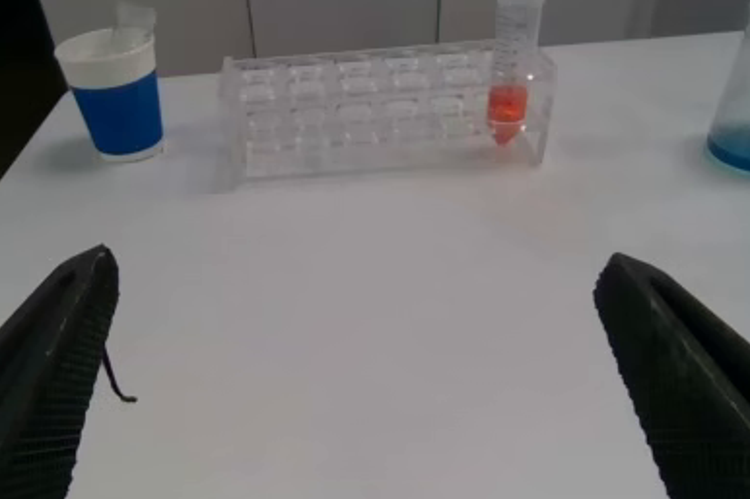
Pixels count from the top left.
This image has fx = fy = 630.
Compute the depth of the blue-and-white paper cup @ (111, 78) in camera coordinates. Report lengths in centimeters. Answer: Around 47.8 centimeters
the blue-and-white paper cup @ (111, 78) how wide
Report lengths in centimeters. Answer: Around 6.2 centimeters
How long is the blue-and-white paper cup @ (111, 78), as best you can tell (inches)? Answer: Around 4.3 inches
